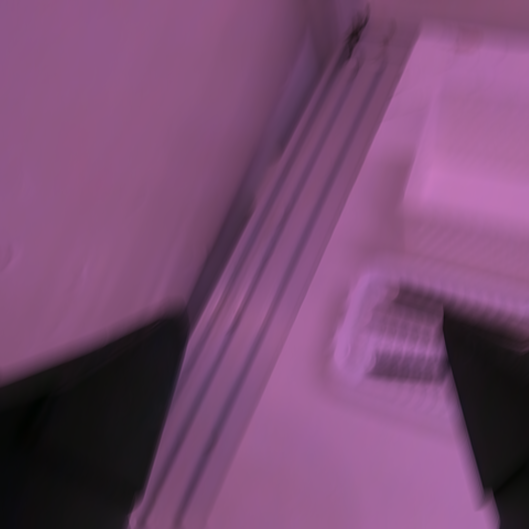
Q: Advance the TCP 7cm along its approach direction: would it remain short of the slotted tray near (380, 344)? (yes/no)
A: Yes
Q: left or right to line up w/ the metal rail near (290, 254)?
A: Left, I think.
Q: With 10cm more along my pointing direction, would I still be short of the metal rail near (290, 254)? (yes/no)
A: Yes
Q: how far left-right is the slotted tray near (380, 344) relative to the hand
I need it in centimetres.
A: 5.3cm right, more or less.
